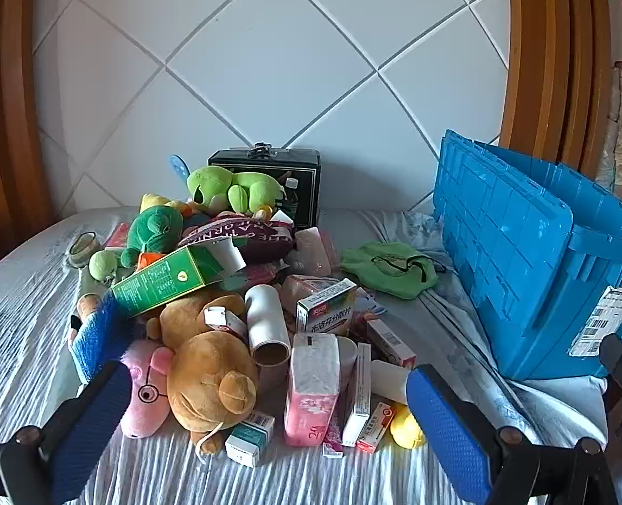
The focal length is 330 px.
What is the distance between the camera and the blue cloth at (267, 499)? 28.8 cm
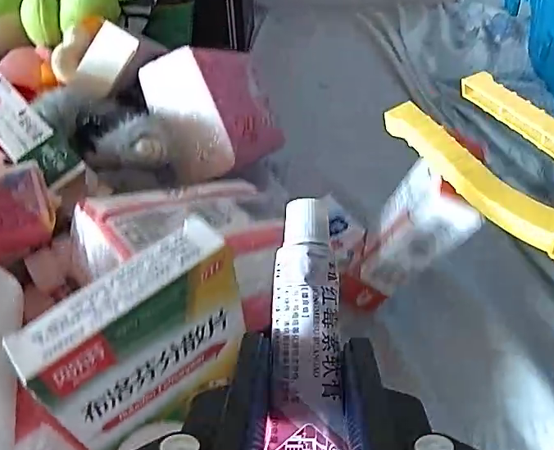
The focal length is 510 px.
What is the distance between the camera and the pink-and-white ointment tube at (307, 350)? 12.2 cm
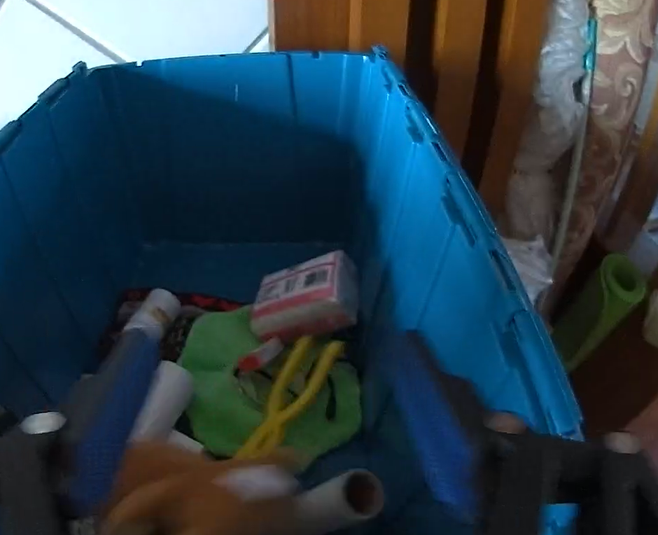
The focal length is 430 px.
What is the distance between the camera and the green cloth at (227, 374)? 43.3 cm
